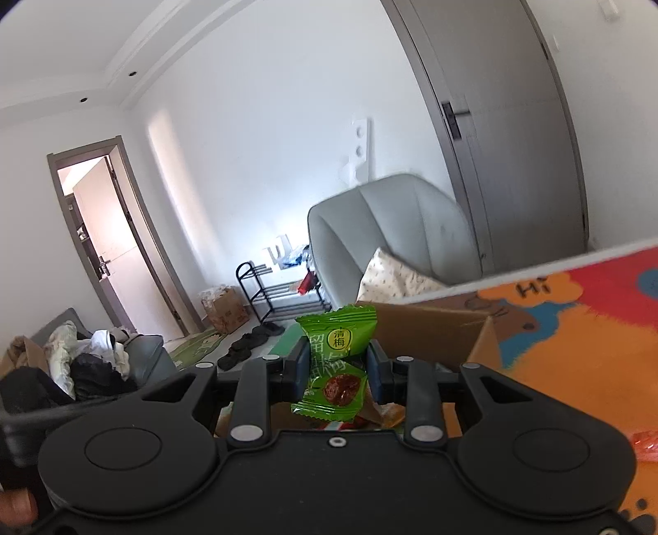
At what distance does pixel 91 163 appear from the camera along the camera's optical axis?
203.0cm

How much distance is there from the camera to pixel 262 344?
82.76 inches

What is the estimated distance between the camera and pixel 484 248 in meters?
1.823

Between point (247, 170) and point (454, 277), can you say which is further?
point (247, 170)

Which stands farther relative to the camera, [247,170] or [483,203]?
[247,170]

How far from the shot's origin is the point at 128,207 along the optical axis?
7.598ft

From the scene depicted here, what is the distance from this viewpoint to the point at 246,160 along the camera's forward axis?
204.5cm

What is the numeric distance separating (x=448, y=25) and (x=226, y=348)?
2701 mm

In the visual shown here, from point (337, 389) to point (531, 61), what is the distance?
2.031 meters

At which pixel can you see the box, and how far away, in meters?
(432,329), 0.276 meters

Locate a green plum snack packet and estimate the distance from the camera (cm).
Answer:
(335,362), 12.9 cm

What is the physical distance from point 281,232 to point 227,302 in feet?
2.614

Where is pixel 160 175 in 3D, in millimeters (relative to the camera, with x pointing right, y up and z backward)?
(-1593, 861, -2337)

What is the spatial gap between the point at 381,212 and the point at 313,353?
81.7cm

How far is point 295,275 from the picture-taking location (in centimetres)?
221.2

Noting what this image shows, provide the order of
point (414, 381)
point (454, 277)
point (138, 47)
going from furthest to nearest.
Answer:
point (138, 47) > point (454, 277) > point (414, 381)

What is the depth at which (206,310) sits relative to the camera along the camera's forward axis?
250.8cm

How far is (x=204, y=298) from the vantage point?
2.515 m

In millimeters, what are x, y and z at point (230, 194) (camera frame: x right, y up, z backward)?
(-823, 586, -2209)
